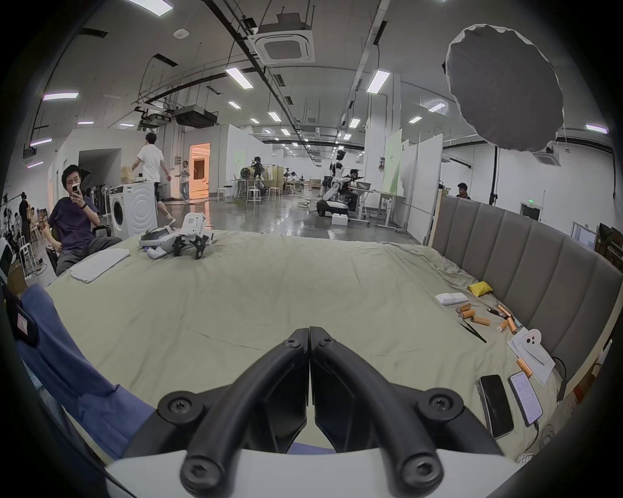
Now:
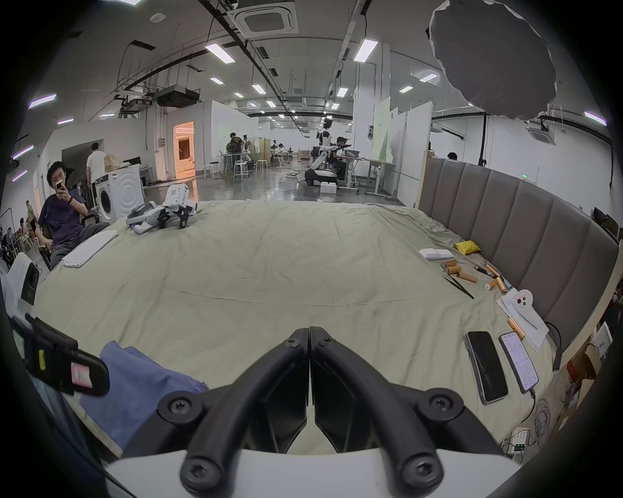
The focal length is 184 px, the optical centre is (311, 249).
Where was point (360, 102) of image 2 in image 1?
[372, 133]
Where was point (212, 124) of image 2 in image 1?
[227, 148]
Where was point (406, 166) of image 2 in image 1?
[417, 199]
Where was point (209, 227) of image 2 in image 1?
[226, 262]
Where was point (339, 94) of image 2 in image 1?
[351, 125]
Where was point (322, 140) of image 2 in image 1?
[335, 171]
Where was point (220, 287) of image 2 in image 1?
[242, 333]
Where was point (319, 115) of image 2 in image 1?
[331, 145]
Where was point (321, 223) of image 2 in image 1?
[339, 265]
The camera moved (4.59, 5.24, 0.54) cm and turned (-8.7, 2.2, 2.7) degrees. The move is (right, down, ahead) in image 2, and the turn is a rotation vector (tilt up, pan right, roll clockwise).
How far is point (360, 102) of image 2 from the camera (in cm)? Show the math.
Same point in image 1: (372, 133)
Lens distortion: too large to triangulate
Estimated depth ≈ 426.6 cm
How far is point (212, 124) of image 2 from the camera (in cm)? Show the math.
Same point in image 1: (227, 148)
Lens distortion: too large to triangulate
Estimated depth ≈ 481.3 cm
